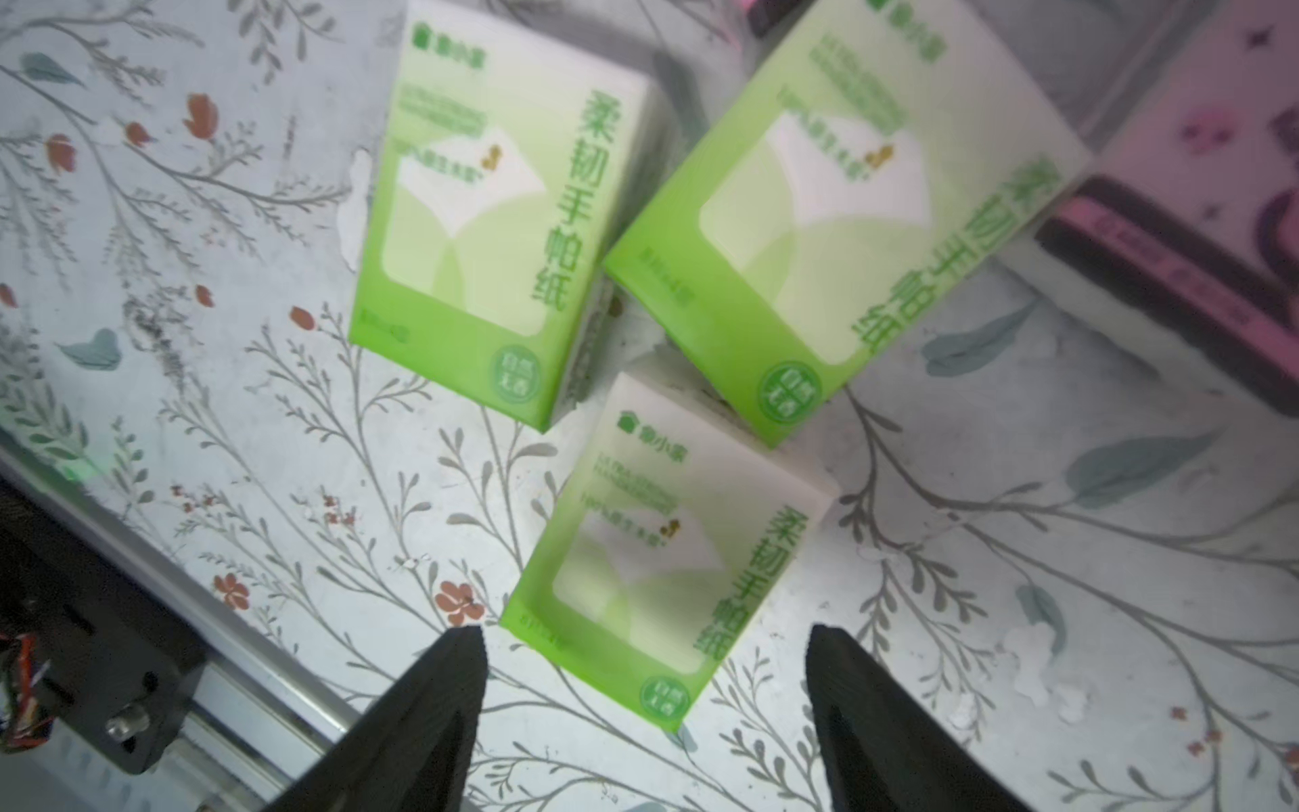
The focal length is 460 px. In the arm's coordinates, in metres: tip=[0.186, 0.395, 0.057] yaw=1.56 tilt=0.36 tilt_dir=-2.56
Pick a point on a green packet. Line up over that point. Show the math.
Green packet: at (890, 147)
Spot straight below the gripper: (657, 621)
Offset right in the picture ≈ 0.042 m
Offset up in the picture ≈ 0.093 m
Picture right, in the arm's axes = (cos(yaw), sin(yaw)) = (cos(1.56), sin(1.56)) = (0.011, 1.000)
Picture up, in the arm's axes = (-sin(yaw), cos(yaw)) = (-1.000, 0.011)
Move = offset right * picture right + offset up * picture up = 0.042 * (0.011, 1.000) + 0.093 * (-1.000, 0.011) = (-0.093, 0.043) m
Goal = tip + move = (0.186, 0.395) + (-0.093, 0.043) = (0.093, 0.438) m
Distance to move = sqrt((-0.093)^2 + 0.043^2) = 0.102 m
Lined up before the move (within 0.02 m)? 0.102 >= 0.02, so no
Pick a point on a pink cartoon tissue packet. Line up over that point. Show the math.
Pink cartoon tissue packet: at (1166, 252)
Spot straight below the gripper: (657, 621)
Offset right in the picture ≈ 0.087 m
Offset up in the picture ≈ 0.077 m
Picture right, in the arm's axes = (cos(yaw), sin(yaw)) = (cos(1.56), sin(1.56)) = (0.011, 1.000)
Picture up, in the arm's axes = (-sin(yaw), cos(yaw)) = (-1.000, 0.011)
Move = offset right * picture right + offset up * picture up = 0.087 * (0.011, 1.000) + 0.077 * (-1.000, 0.011) = (-0.076, 0.088) m
Goal = tip + move = (0.186, 0.395) + (-0.076, 0.088) = (0.110, 0.483) m
Distance to move = sqrt((-0.076)^2 + 0.088^2) = 0.116 m
Lined up before the move (within 0.02 m)? 0.116 >= 0.02, so no
